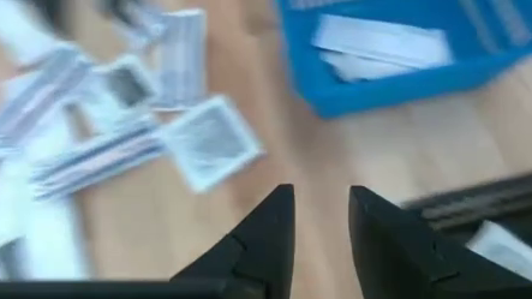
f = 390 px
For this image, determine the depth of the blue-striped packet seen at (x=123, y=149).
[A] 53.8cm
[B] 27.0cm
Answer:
[B] 27.0cm
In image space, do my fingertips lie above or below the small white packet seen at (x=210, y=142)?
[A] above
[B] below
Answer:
[B] below
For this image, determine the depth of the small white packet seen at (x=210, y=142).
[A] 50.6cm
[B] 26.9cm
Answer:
[B] 26.9cm
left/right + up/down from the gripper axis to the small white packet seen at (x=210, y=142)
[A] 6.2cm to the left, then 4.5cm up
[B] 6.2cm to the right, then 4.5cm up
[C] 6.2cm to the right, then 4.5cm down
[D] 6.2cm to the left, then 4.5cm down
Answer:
[D] 6.2cm to the left, then 4.5cm down
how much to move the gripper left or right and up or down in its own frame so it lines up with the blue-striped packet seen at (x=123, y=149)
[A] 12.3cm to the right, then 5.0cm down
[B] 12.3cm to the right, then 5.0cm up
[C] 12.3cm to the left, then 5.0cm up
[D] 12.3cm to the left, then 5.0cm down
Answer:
[D] 12.3cm to the left, then 5.0cm down
